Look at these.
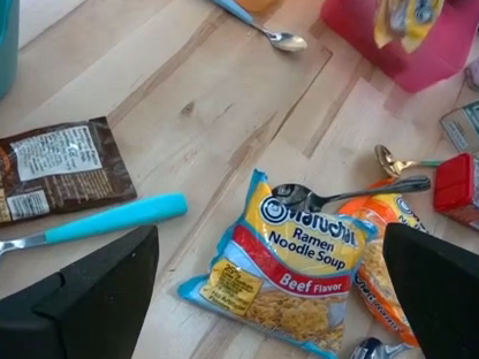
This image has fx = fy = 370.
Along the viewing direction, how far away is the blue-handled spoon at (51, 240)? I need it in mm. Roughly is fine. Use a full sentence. The blue-handled spoon at (51, 240) has a depth from the camera of 264 mm.
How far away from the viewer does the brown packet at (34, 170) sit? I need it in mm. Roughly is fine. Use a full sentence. From the look of it, the brown packet at (34, 170) is 273 mm from the camera.
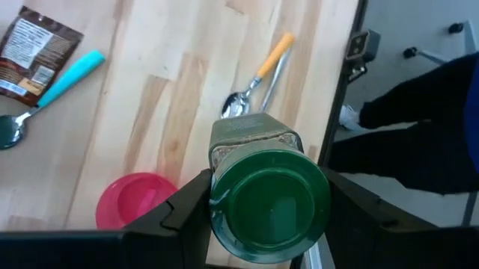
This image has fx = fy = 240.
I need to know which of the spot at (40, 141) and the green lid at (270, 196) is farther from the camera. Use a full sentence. Comparing the spot at (40, 141) with the green lid at (270, 196), the object at greater depth is the spot at (40, 141).
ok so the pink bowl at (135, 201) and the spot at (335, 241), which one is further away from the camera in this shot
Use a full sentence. Between the pink bowl at (135, 201) and the spot at (335, 241), the object deeper in the scene is the pink bowl at (135, 201).
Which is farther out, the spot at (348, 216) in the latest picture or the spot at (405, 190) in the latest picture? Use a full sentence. Of the spot at (348, 216) in the latest picture and the spot at (405, 190) in the latest picture, the more distant from the viewpoint is the spot at (405, 190) in the latest picture.
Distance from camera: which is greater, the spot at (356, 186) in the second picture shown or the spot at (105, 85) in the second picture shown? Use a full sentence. For the spot at (356, 186) in the second picture shown versus the spot at (105, 85) in the second picture shown, the deeper object is the spot at (105, 85) in the second picture shown.
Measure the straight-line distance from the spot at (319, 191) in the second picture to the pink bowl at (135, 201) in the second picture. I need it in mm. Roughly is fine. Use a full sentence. A straight line from the spot at (319, 191) in the second picture to the pink bowl at (135, 201) in the second picture would be 357 mm long.
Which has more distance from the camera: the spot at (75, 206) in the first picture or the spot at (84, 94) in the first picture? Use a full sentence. Depth comparison of the spot at (84, 94) in the first picture and the spot at (75, 206) in the first picture: the farther is the spot at (84, 94) in the first picture.
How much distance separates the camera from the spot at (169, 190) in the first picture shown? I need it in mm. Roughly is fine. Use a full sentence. The camera sees the spot at (169, 190) in the first picture shown at a depth of 323 mm.
